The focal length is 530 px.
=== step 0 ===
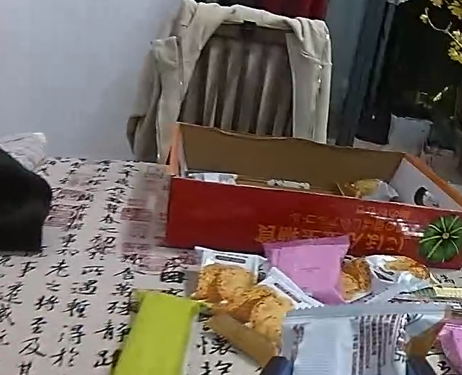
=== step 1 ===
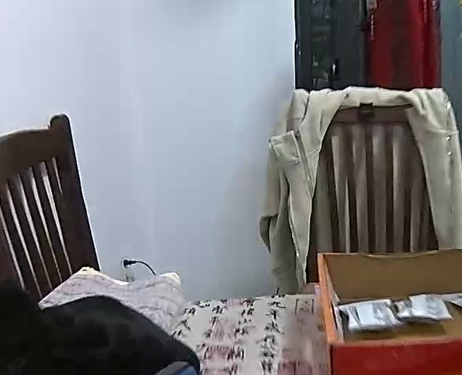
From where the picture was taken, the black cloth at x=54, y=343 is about 0.451 m away.
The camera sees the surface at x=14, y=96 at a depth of 0.969 m.
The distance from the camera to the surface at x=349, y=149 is 1.351 m.
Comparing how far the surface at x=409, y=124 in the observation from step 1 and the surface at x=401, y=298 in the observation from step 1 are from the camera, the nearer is the surface at x=401, y=298 in the observation from step 1.
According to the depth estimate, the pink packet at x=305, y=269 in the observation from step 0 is 0.416 m from the camera.
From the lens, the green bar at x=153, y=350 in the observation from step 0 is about 0.310 m away.
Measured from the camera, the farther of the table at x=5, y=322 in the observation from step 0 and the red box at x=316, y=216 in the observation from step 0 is the red box.
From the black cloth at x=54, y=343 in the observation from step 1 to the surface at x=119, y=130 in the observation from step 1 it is 1.187 m.
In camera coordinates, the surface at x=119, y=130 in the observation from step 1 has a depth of 1.583 m.
